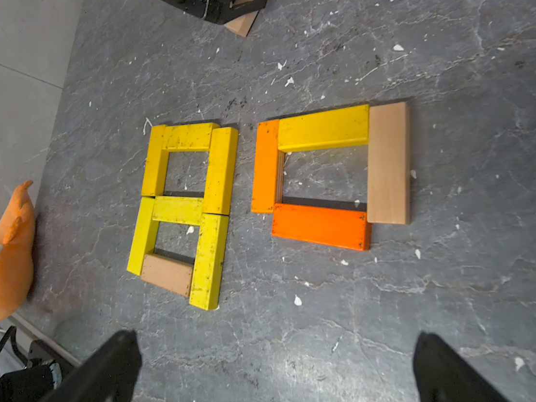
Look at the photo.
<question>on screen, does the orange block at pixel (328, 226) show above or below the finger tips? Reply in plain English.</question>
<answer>The orange block at pixel (328, 226) appears above the finger tips in the image.</answer>
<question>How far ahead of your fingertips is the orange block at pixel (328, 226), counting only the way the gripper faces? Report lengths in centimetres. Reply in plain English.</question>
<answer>Looking down the gripper's axis, the fingertips are behind the orange block at pixel (328, 226) by 16.1 cm.</answer>
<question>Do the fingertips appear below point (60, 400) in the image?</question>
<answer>No.</answer>
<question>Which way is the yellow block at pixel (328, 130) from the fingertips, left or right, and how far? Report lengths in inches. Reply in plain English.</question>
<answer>Lining my fingers up with the yellow block at pixel (328, 130) takes a sideways move of 1.6 in right.</answer>
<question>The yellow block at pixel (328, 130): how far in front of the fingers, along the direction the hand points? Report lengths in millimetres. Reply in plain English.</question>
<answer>Counting only the direction the gripper points, the yellow block at pixel (328, 130) is ahead of the jaw tips by 211 mm.</answer>
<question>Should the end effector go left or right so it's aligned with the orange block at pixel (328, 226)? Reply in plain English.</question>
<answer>To bring the tool in line with the orange block at pixel (328, 226), nudge it right.</answer>
